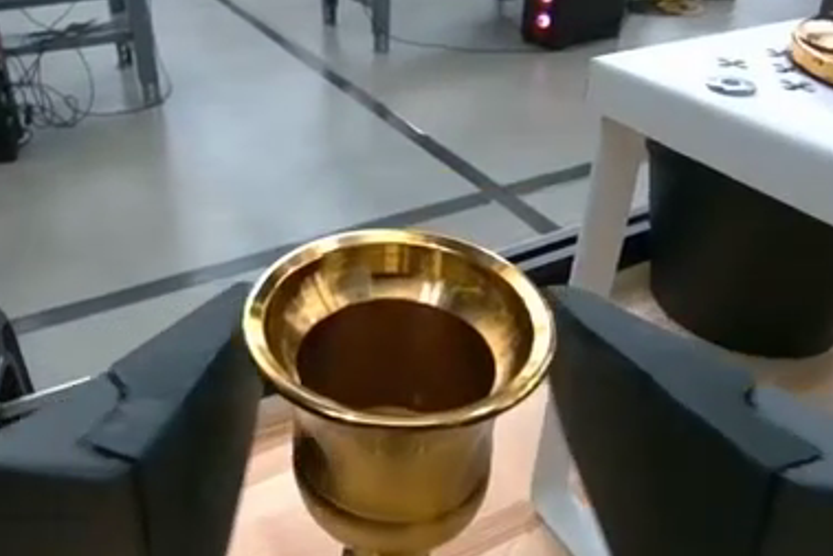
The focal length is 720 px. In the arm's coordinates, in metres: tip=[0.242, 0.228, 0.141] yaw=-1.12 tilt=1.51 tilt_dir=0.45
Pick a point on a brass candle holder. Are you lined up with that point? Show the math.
Brass candle holder: pixel (398, 352)
Going straight down, the gripper lands at: (407, 331)
Gap right in the picture ≈ -0.002 m
Gap up in the picture ≈ -0.009 m
Picture right, in the arm's axes = (cos(yaw), sin(yaw)) = (cos(-1.12), sin(-1.12)) = (0.436, -0.900)
Picture up, in the arm's axes = (-sin(yaw), cos(yaw)) = (0.900, 0.436)
Move = gap right · picture right + gap up · picture up = -0.002 · (0.436, -0.900) + (-0.009) · (0.900, 0.436) = (-0.009, -0.002) m
Target = tip + move = (0.242, 0.228) + (-0.009, -0.002) = (0.233, 0.226) m
Length of the move = √((-0.009)² + (-0.002)²) = 0.009 m
Lined up (within 0.02 m)? 0.009 < 0.02, so yes
